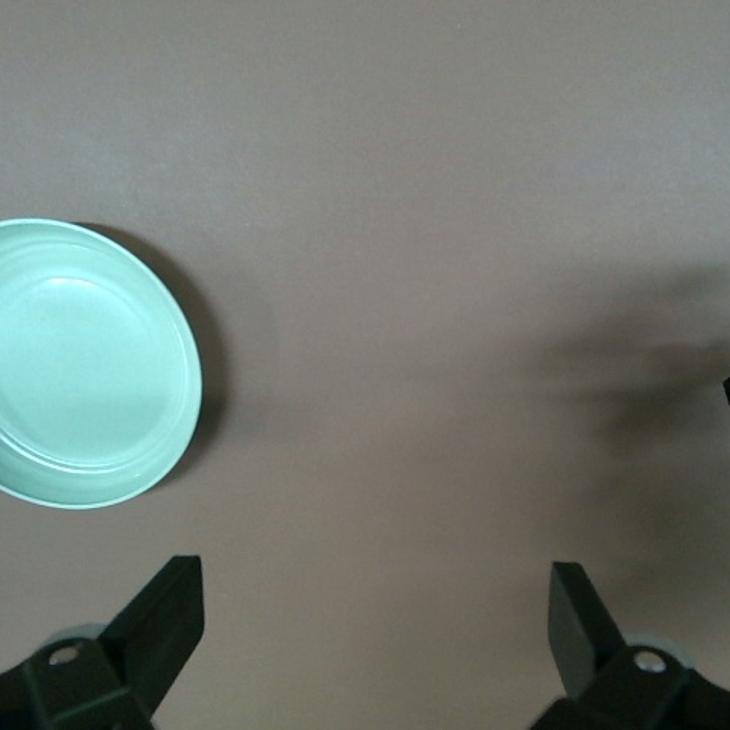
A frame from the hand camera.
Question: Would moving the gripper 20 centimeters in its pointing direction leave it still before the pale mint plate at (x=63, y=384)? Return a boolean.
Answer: true

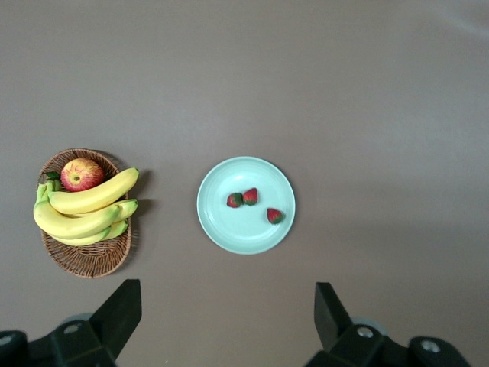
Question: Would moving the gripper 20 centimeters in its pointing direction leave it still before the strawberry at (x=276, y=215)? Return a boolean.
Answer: true

